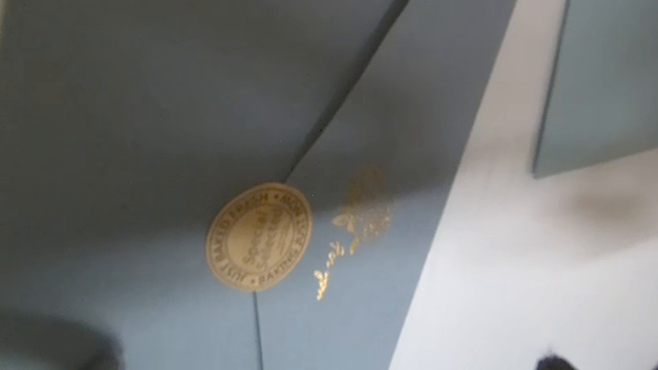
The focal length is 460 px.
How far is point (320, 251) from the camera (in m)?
0.116
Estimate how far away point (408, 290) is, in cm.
14.0
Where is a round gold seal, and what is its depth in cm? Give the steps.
Pixel: (260, 236)
Endpoints: (221, 280), (299, 192)
Apparent span = √((299 - 221)² + (280 - 192)²) = 118 px
Real span ≈ 2.5 cm
Distance from the camera = focal length × real span / apparent span = 460 × 2.5 / 118 = 9.7 cm
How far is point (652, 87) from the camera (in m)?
0.175
